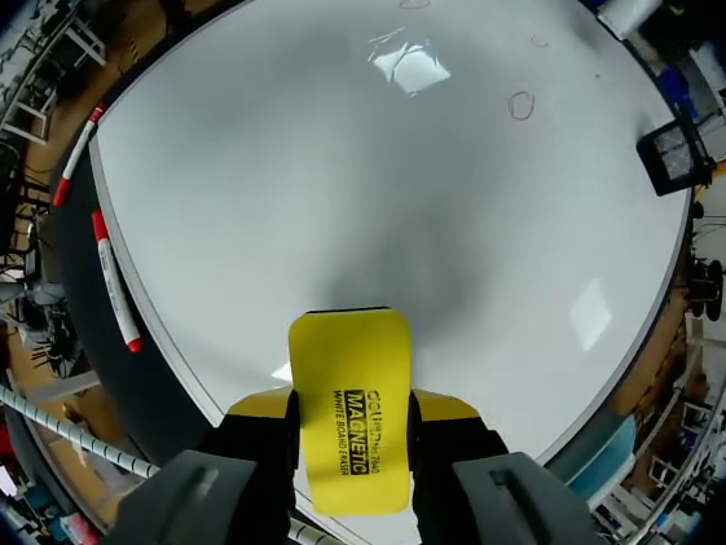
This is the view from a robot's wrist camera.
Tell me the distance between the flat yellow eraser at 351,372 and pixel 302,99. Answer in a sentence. Measured in 3D, the distance from the flat yellow eraser at 351,372 to pixel 302,99 is 7.5 inches.
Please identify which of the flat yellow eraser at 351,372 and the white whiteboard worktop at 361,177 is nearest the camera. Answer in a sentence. Checking the flat yellow eraser at 351,372 against the white whiteboard worktop at 361,177, the one with less depth is the flat yellow eraser.
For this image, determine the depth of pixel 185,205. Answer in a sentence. Pixel 185,205 sits 6.7 inches from the camera.
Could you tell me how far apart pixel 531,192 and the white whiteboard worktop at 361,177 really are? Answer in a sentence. Between pixel 531,192 and the white whiteboard worktop at 361,177, the distance is 5.1 inches.
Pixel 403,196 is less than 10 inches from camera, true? yes
